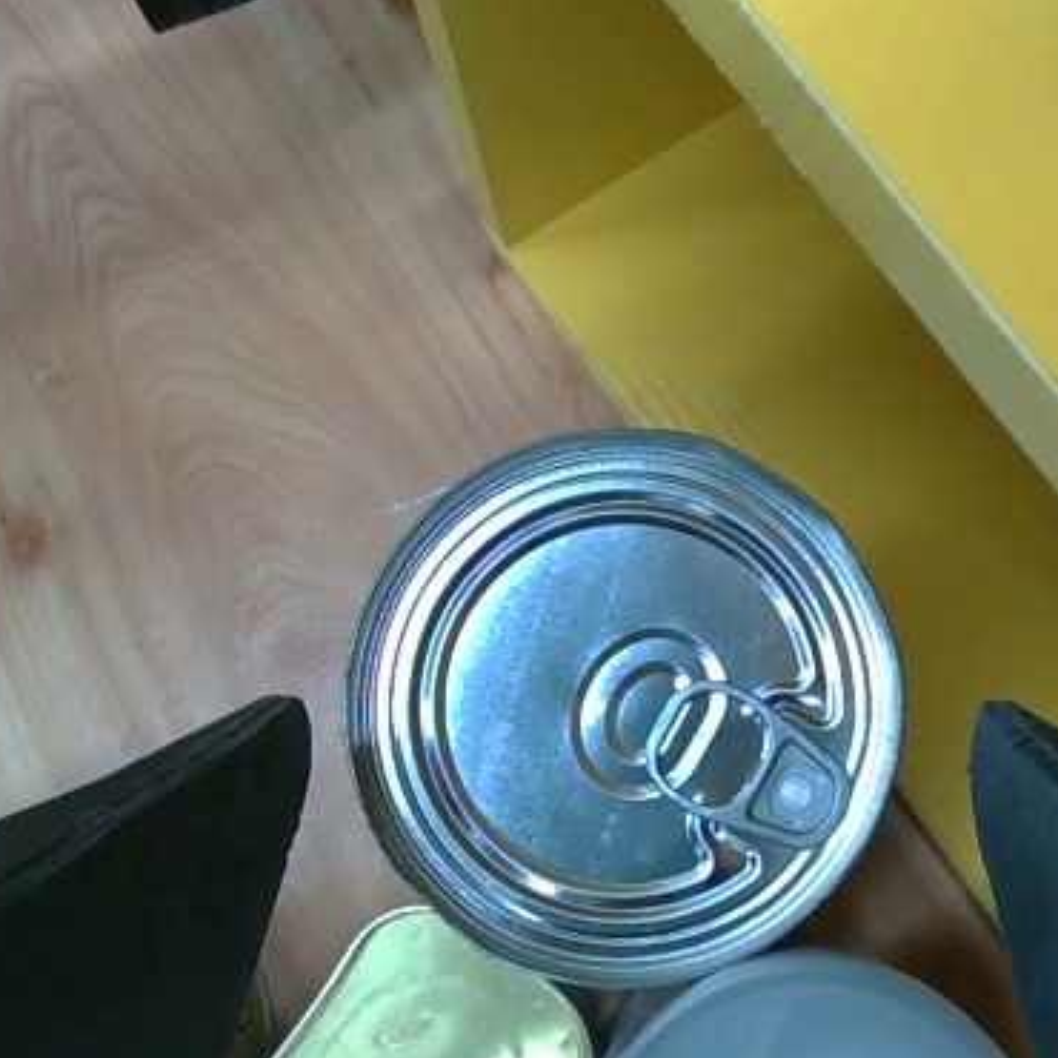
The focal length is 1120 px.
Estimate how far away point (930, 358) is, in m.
0.287
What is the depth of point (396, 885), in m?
0.270
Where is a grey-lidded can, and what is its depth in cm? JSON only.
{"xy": [624, 673], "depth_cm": 17.3}
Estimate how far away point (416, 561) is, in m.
0.174
